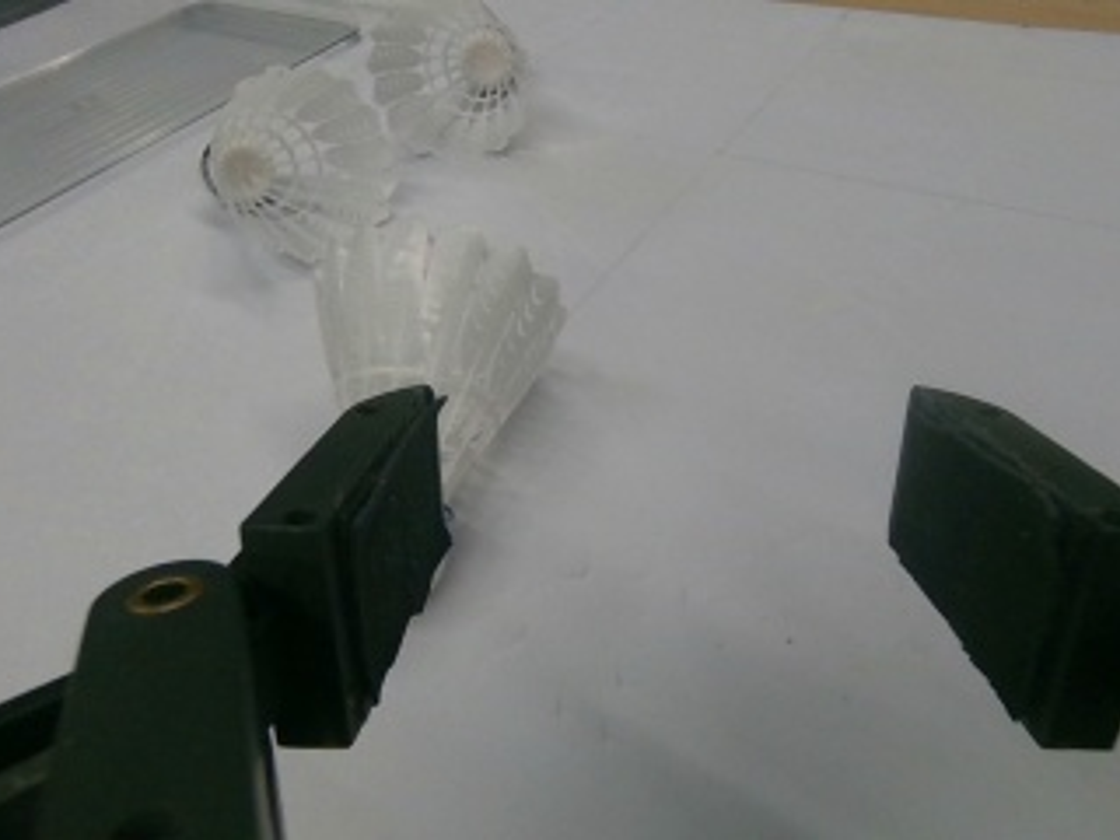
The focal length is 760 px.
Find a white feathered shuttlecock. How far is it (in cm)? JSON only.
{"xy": [442, 309], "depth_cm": 16.4}
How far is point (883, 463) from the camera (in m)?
0.182
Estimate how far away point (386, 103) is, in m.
0.304
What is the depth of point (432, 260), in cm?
16.5
